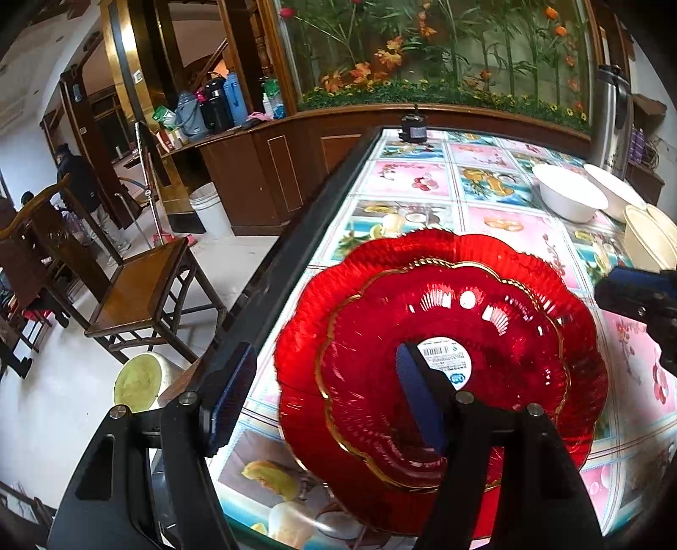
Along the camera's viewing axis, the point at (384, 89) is 1052 mm out.
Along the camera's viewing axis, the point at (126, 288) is 776 mm out.
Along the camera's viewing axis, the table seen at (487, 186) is 320 mm out.
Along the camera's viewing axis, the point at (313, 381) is 141 mm out.
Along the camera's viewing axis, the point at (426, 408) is 76 mm out.
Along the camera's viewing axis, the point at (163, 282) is 747 mm out.
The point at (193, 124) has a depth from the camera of 1273 mm.
